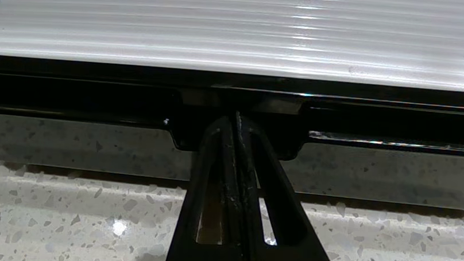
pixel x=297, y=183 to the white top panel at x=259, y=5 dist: 6.8 cm
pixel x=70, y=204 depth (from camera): 16.5 cm
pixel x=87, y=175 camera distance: 17.3 cm
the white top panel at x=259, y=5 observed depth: 13.7 cm
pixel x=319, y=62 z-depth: 12.4 cm
